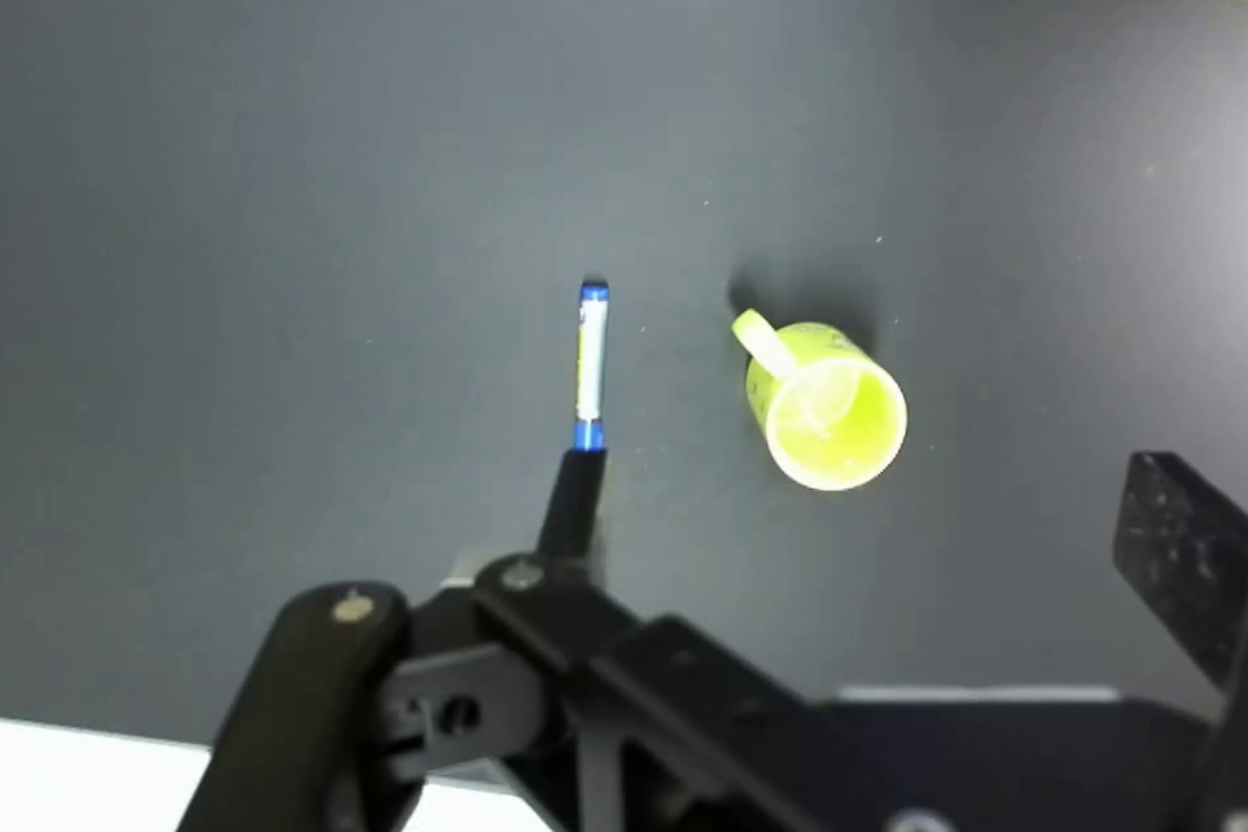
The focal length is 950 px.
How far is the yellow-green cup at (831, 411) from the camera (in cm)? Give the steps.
Real size ≈ 11.3 cm
Edge pixels: (795, 324), (861, 483)
Size in pixels = √((861 - 795)² + (483 - 324)²) = 172 px
Distance = focal length × real size / size in pixels = 950 × 11.3 / 172 = 62.4 cm
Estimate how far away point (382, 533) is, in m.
0.68
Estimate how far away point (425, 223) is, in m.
0.61
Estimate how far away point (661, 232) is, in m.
0.63
